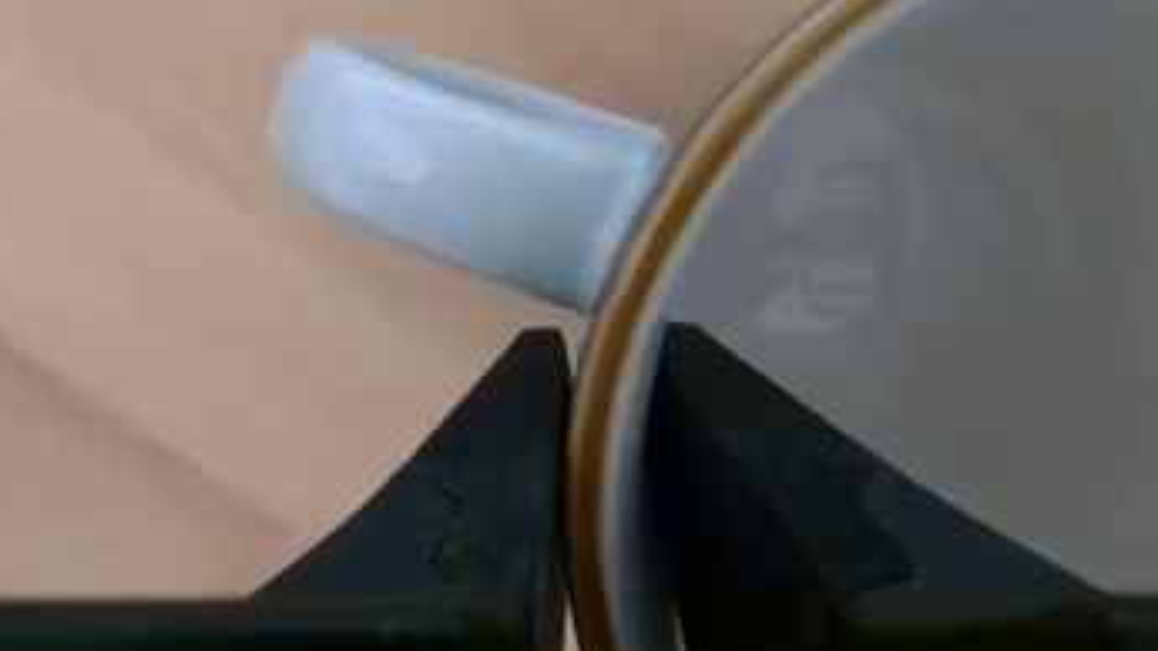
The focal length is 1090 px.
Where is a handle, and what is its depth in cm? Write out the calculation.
Location: (481, 169)
Endpoints: (428, 254), (488, 76)
Span in the image = sqrt((488 - 428)**2 + (254 - 76)**2) = 188 px
True span ~ 1.7 cm
Depth = focal length * true span / span in the image = 1090 * 1.7 / 188 = 9.9 cm
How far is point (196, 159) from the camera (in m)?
0.197
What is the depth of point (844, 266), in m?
0.128
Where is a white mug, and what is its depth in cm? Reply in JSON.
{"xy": [1122, 206], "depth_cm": 12.4}
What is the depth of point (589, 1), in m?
0.188
